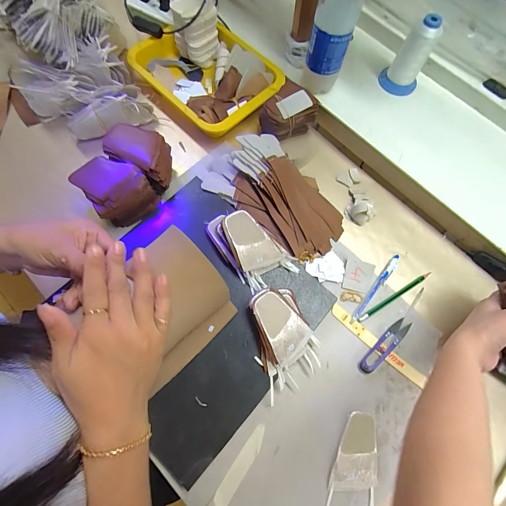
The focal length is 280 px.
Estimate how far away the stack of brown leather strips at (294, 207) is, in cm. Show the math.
Opposite edges: (243, 174), (321, 255)
Real size ≈ 18.4 cm
Apparent size = √((321 - 243)² + (255 - 174)²) = 112 px
Distance = focal length × real size / apparent size = 280 × 18.4 / 112 = 46.0 cm
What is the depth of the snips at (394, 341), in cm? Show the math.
Opposite edges: (409, 323), (364, 373)
Real size ≈ 9.8 cm
Apparent size = √((409 - 364)² + (373 - 323)²) = 67 px
Distance = focal length × real size / apparent size = 280 × 9.8 / 67 = 41.0 cm
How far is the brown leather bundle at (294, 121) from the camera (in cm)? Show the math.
Opposite edges: (304, 88), (260, 133)
Real size ≈ 11.2 cm
Apparent size = √((304 - 260)² + (133 - 88)²) = 63 px
Distance = focal length × real size / apparent size = 280 × 11.2 / 63 = 49.8 cm
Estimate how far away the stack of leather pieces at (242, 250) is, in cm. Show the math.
Opposite edges: (214, 218), (267, 287)
Real size ≈ 12.6 cm
Apparent size = √((267 - 214)² + (287 - 218)²) = 87 px
Distance = focal length × real size / apparent size = 280 × 12.6 / 87 = 40.6 cm
